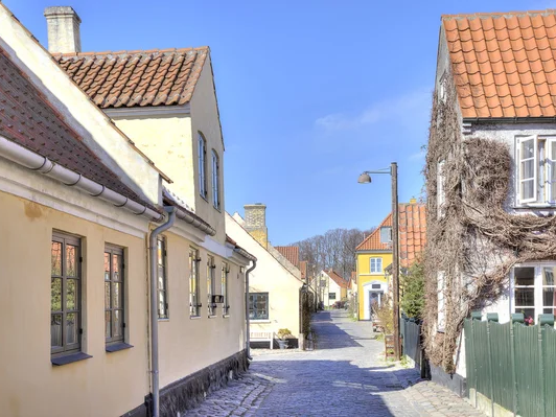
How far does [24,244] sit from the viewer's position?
6.33 metres

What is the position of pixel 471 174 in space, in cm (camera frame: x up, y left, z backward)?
(65, -367, -1338)

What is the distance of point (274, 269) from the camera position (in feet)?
105

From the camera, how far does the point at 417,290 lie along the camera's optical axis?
2352cm

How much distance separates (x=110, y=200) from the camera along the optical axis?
7.98 meters

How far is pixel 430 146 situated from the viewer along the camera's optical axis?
54.6 feet

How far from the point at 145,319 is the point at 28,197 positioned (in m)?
4.15

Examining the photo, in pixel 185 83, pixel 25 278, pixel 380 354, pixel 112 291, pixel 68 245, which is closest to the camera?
pixel 25 278

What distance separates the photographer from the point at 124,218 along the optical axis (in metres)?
9.07

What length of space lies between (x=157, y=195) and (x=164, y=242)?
142 centimetres

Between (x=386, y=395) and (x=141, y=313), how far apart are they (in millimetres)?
7185

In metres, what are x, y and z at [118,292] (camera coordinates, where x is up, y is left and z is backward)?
(-1.10, 2.10, -9.34)

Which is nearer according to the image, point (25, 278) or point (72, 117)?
point (25, 278)

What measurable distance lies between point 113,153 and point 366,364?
1493 centimetres

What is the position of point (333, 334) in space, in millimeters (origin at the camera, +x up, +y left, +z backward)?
(-7238, -3200, -40513)

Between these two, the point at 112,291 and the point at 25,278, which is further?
the point at 112,291

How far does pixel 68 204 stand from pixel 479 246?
28.3 ft

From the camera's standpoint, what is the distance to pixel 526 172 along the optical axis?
43.6ft

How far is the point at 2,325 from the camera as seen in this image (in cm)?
579

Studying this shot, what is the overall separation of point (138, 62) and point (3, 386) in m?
10.1

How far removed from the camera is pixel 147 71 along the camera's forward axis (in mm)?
14211

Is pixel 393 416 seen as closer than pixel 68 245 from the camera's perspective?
No

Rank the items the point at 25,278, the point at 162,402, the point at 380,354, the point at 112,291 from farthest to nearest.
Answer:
1. the point at 380,354
2. the point at 162,402
3. the point at 112,291
4. the point at 25,278
